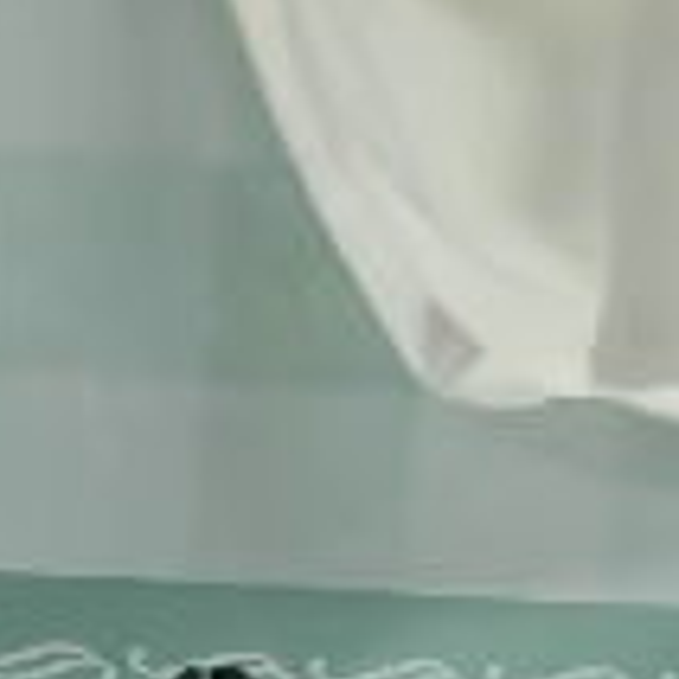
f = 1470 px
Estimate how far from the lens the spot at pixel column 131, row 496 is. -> Around 11.3 inches.
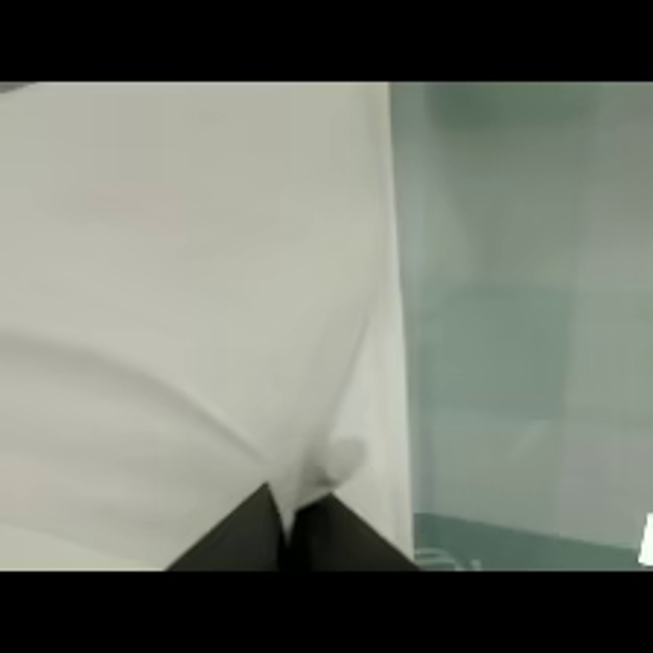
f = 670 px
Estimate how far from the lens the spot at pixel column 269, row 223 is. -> Around 8.5 inches.
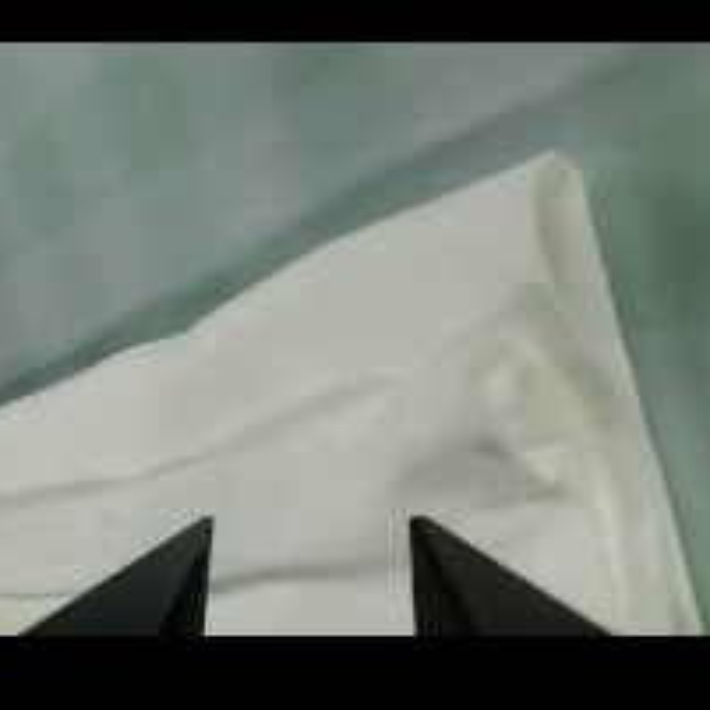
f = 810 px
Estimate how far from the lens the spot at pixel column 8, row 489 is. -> Around 16.2 inches.
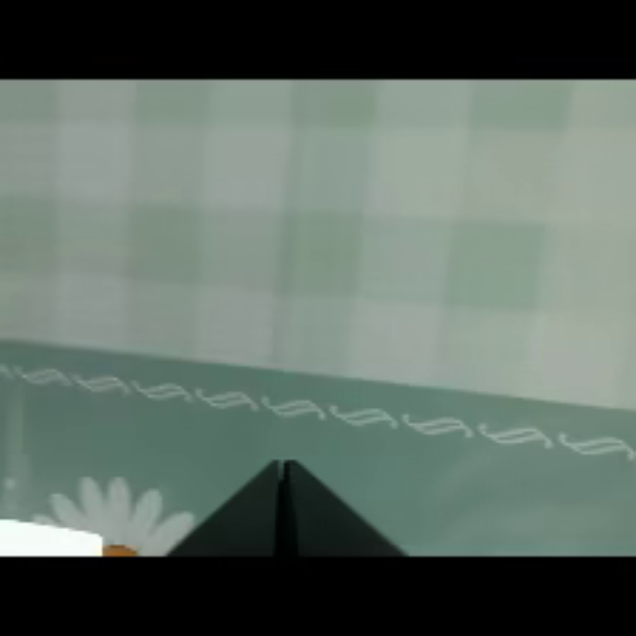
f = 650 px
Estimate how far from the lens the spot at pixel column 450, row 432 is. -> Around 12.8 inches.
